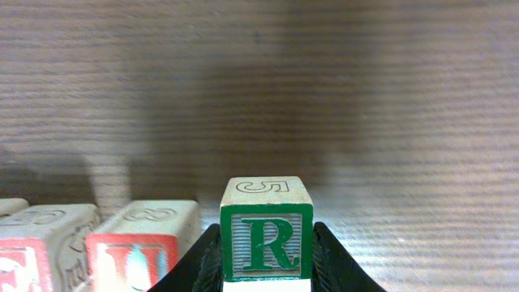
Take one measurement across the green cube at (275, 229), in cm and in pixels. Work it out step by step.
True size: about 2.8 cm
Edges: (220, 229), (311, 229)
Size in pixels = 311 - 220 = 91 px
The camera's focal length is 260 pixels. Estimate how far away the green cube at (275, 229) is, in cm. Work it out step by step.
Distance = focal length * true size / size in pixels = 260 * 2.8 / 91 = 8.0 cm
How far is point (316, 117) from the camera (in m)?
0.109
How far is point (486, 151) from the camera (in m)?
0.111
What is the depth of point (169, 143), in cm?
11.1
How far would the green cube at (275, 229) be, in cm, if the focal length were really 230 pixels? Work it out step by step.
Distance = focal length * true size / size in pixels = 230 * 2.8 / 91 = 7.1 cm
